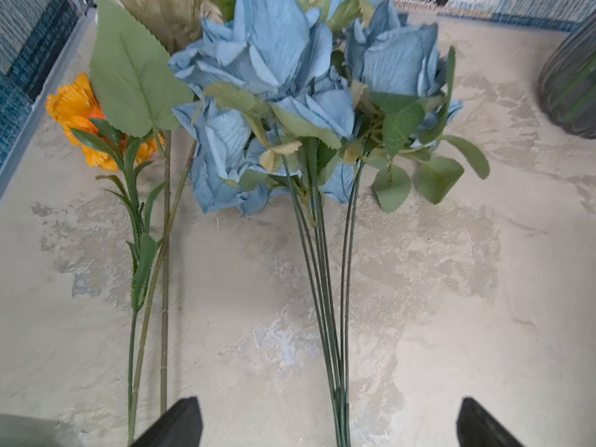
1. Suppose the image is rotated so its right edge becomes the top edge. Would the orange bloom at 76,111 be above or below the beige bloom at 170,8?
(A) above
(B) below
B
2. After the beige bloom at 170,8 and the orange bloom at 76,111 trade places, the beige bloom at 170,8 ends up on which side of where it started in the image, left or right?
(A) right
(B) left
B
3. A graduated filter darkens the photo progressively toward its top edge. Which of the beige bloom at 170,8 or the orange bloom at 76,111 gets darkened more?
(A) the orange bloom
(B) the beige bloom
B
